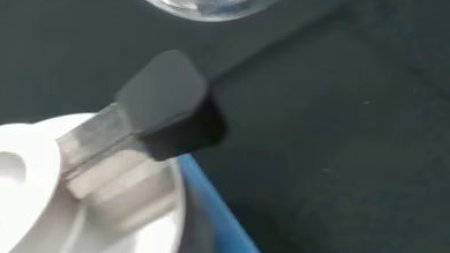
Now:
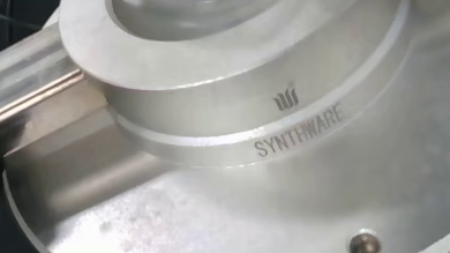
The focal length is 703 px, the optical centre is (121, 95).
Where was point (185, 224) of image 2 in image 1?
out of view
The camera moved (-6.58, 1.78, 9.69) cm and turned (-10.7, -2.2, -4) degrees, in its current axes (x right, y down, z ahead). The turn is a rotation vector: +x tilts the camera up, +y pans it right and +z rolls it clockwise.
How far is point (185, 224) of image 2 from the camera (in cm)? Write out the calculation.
In image 1: out of view, so can't triangulate
Depth ≈ 14.5 cm
